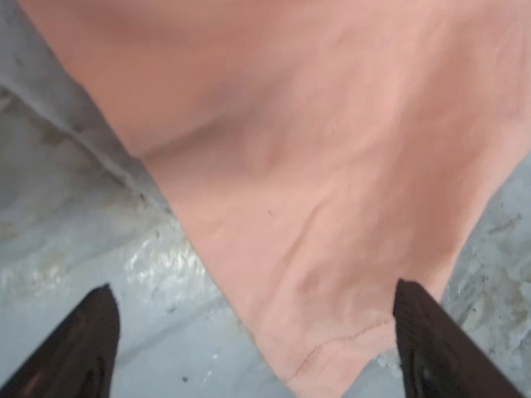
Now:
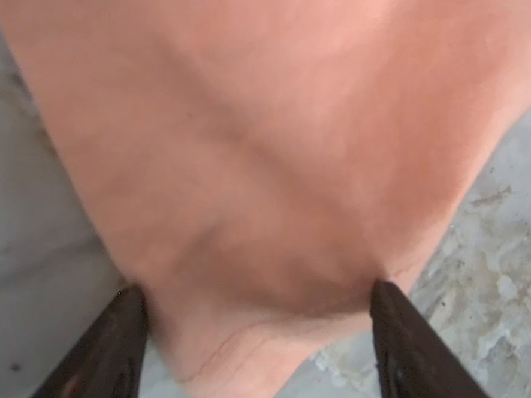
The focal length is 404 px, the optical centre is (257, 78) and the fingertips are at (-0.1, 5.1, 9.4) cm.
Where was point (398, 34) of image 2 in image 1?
[407, 130]
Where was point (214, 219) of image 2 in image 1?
[294, 278]
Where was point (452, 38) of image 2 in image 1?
[445, 133]
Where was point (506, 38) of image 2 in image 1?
[484, 130]
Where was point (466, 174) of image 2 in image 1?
[461, 233]
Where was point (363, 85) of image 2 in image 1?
[384, 175]
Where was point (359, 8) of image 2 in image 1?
[376, 117]
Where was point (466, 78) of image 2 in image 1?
[456, 164]
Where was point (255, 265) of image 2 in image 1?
[324, 305]
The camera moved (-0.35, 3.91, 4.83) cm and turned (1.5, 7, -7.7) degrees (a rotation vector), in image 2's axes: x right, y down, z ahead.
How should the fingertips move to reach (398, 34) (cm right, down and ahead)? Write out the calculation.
Match in image 1: (407, 130)
Lens distortion: small
Without the rotation = (407, 130) rotated by (-1.5, -7, 7.7) degrees = (345, 155)
Parallax in y = 155 - 34 = 121 px
Pixels from centre = 155 - 78 = 77 px
Depth = (focal length · move down - pixels from centre · move ahead) / parallax = (404 · 3.91 - 77 · 4.83) / 121 = (1579.64 - 371.91) / 121 = 1207.73 / 121 = 10.0 cm
Right of the camera = (x - centre x) · depth / focal length = (398 - 257) · 10.0 / 404 = 3.5 cm
Down from the camera = (y - centre y) · depth / focal length = (34 - 78) · 10.0 / 404 = -1.1 cm
From the fingertips = (right, down, depth) - fingertips = (3.5, -1.1, 10.0) - (-0.1, 5.1, 9.4) = (3.6, -6.2, 0.6) cm
If I closed now, would that point be between the fingertips? no
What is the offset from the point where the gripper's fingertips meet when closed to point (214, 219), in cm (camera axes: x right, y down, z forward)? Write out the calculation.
Match in image 1: (294, 278)
Lens distortion: small, but non-square pixels can throw off triangulation
Depth ≈ 9.7 cm
Right of the camera ≈ -1.0 cm
Down from the camera ≈ 3.1 cm
From the fingertips = (right, down, depth) - fingertips = (-1.0, 3.1, 9.7) - (-0.1, 5.1, 9.4) = (-0.9, -2.0, 0.3) cm
If I closed now, would that point be between the fingertips? maybe
